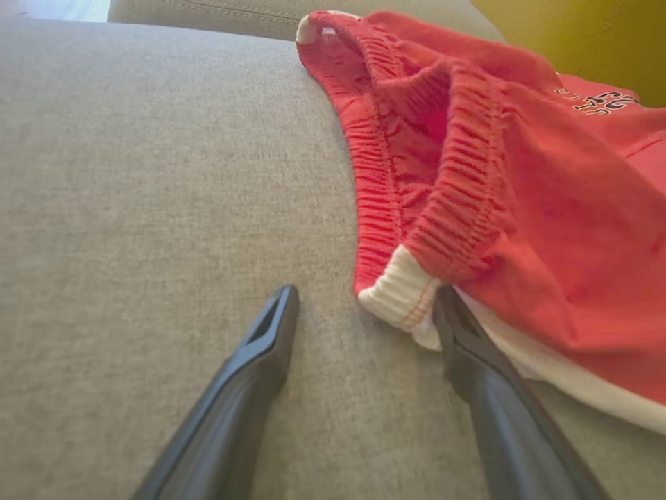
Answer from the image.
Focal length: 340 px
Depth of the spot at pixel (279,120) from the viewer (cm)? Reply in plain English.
Around 16.1 cm.
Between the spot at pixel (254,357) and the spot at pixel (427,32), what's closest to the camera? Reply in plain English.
It looks like the spot at pixel (254,357) is nearer.
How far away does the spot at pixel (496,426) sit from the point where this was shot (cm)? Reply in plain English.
6.2 cm.
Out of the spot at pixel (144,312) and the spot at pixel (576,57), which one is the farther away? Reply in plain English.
The spot at pixel (576,57).
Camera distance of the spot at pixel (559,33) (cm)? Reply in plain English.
Looks like 44.6 cm.
